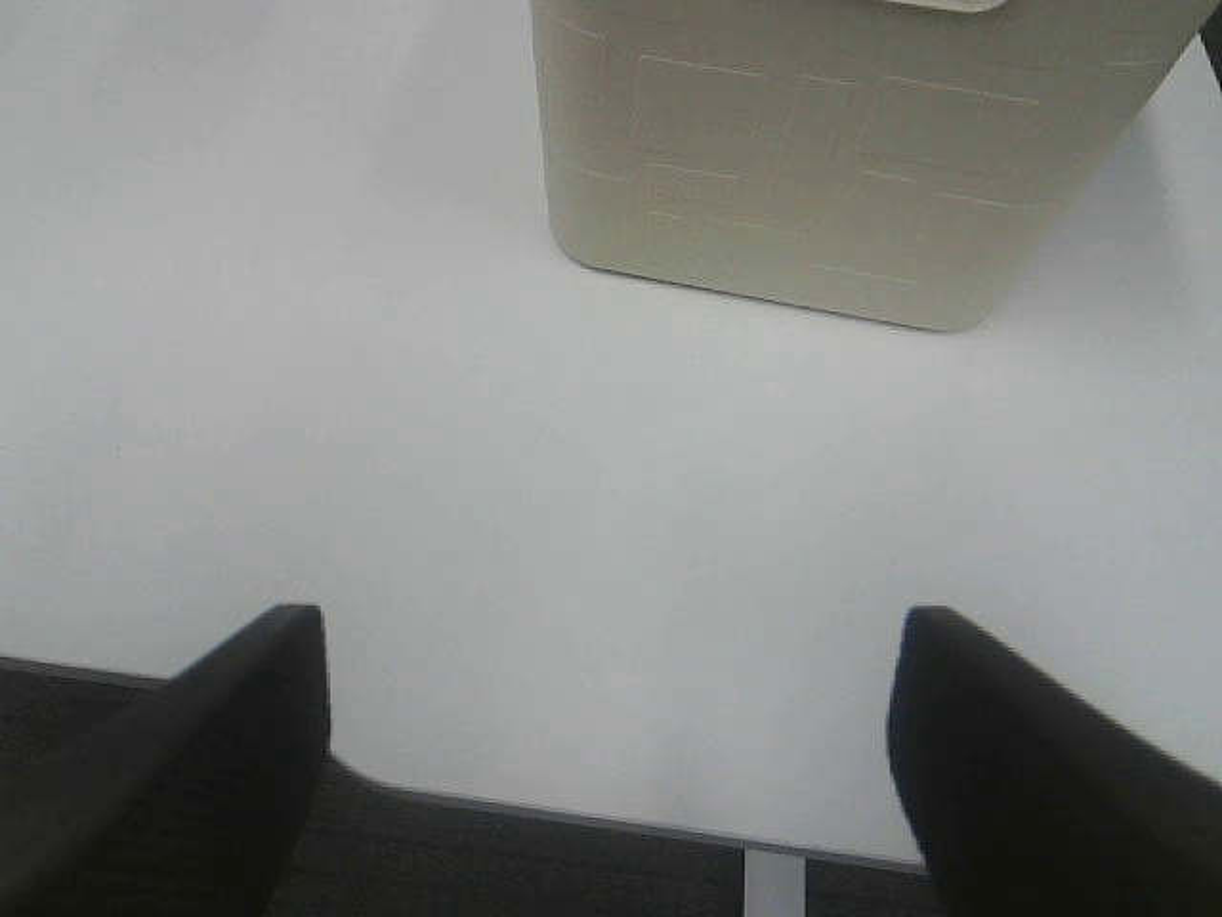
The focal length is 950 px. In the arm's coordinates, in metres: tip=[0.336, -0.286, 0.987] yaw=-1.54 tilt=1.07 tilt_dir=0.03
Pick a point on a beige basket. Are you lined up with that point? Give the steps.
Beige basket: at (860, 157)
Spot straight below the gripper: below the image
Gap right in the image ≈ 0.106 m
Gap up in the image ≈ 0.278 m
Image right, in the arm's axes = (cos(yaw), sin(yaw)) = (cos(-1.54), sin(-1.54)) = (0.031, -1.000)
Image up, in the arm's axes = (-sin(yaw), cos(yaw)) = (1.000, 0.031)
Move = gap right * image right + gap up * image up = 0.106 * (0.031, -1.000) + 0.278 * (1.000, 0.031) = (0.281, -0.097) m
New position = tip + move = (0.336, -0.286) + (0.281, -0.097) = (0.617, -0.383) m
Length of the move = sqrt(0.281^2 + (-0.097)^2) = 0.297 m
Lined up (within 0.02 m)? 0.297 >= 0.02, so no
